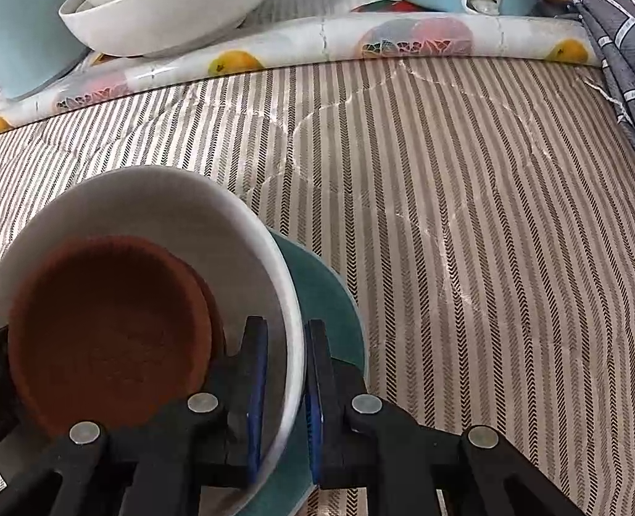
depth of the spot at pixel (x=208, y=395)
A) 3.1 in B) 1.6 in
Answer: A) 3.1 in
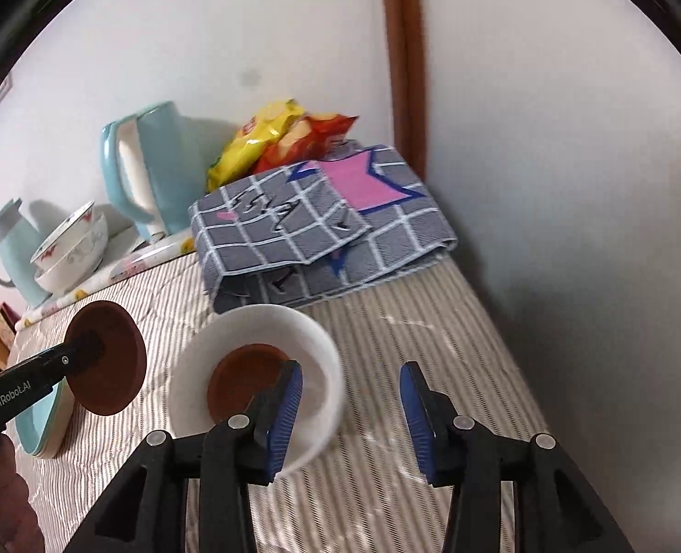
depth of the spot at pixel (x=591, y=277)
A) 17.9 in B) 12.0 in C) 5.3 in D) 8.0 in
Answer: D) 8.0 in
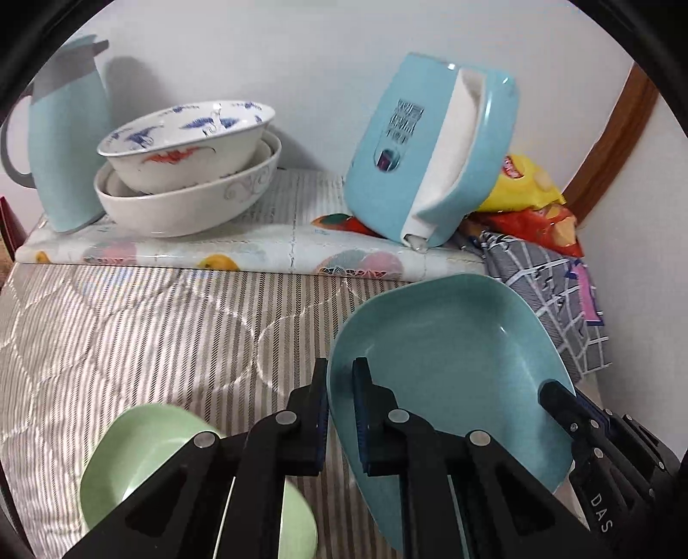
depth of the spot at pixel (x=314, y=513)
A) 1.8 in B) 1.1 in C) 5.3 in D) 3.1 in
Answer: C) 5.3 in
